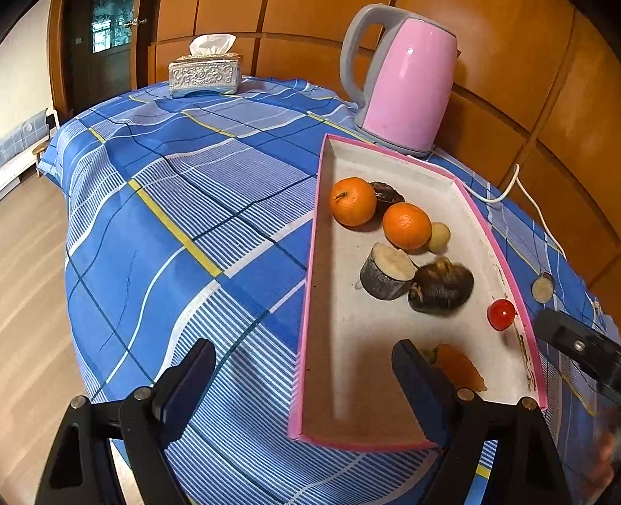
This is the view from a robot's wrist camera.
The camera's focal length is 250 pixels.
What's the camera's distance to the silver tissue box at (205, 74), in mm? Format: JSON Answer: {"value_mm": 420}
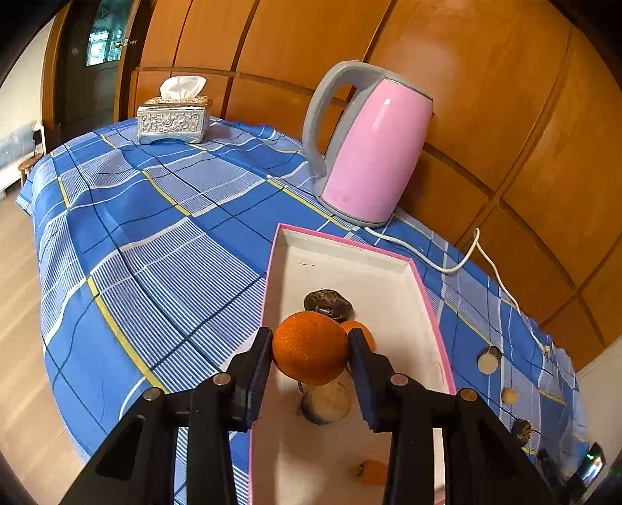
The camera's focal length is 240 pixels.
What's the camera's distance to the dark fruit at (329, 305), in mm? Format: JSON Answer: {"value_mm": 210}
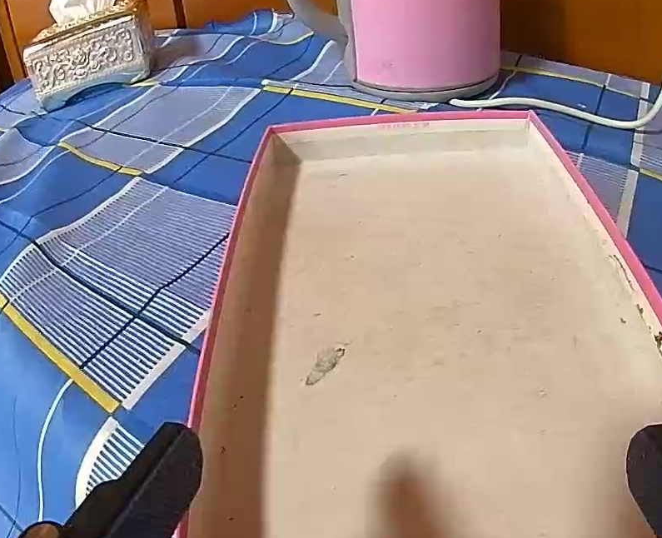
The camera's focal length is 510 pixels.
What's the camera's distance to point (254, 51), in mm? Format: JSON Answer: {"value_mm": 592}
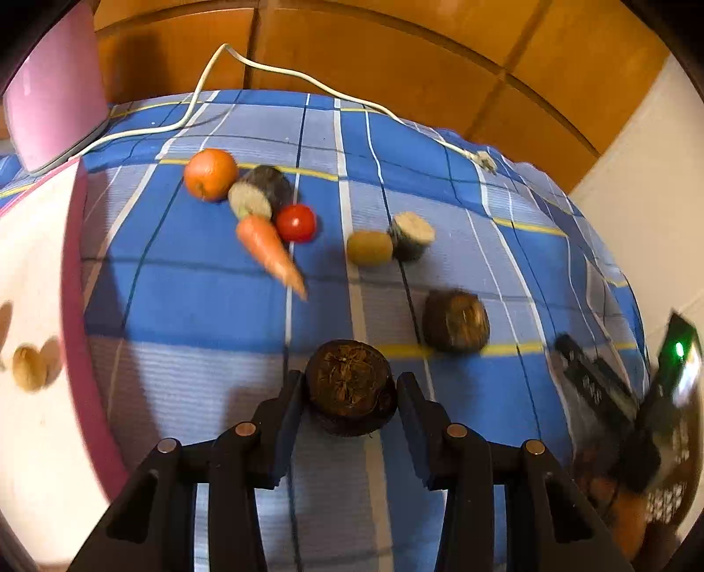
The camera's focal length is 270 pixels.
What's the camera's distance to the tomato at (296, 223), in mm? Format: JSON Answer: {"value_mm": 153}
